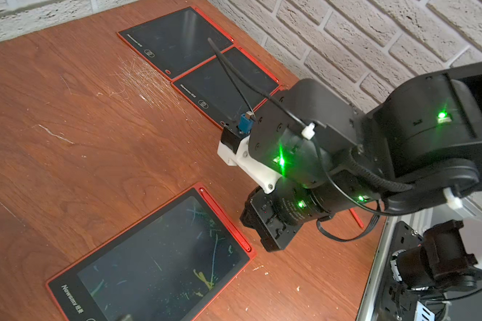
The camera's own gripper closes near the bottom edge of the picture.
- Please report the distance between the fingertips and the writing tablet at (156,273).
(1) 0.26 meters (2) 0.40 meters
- 1
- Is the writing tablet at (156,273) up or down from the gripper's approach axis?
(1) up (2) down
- 2
